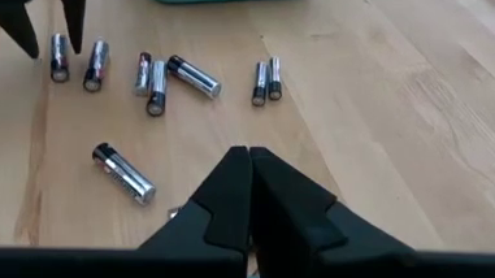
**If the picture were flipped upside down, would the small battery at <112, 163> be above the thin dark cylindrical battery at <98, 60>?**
yes

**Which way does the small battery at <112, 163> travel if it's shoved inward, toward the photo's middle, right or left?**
right

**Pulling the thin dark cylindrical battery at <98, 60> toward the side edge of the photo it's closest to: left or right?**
left

